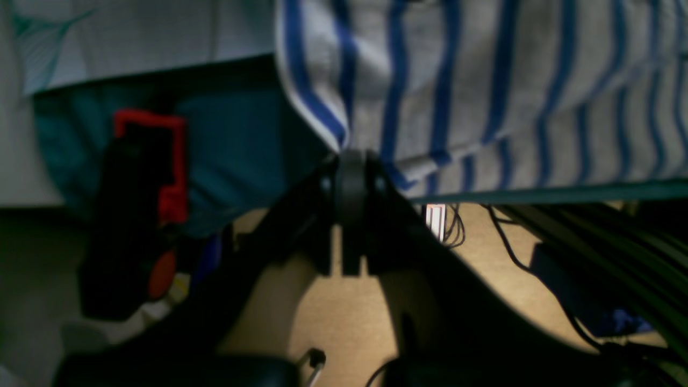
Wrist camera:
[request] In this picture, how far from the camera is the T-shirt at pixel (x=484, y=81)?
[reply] 13cm
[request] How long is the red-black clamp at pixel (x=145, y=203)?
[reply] 9cm
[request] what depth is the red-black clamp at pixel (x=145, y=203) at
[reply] 13cm
